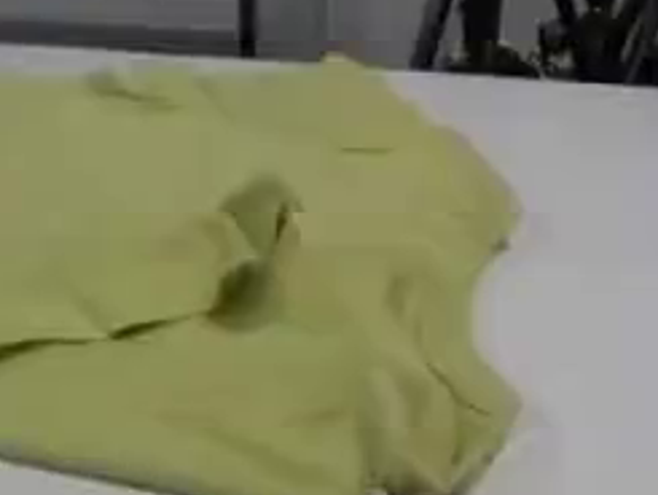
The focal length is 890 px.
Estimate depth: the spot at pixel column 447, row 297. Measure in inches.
About 12.9 inches
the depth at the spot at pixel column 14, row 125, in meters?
About 0.491 meters
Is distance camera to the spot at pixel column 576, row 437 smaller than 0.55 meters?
Yes
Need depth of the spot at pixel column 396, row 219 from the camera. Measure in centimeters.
About 39.3 centimeters
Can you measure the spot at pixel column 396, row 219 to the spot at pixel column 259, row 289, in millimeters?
About 87 millimeters
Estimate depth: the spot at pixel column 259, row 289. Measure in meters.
About 0.332 meters
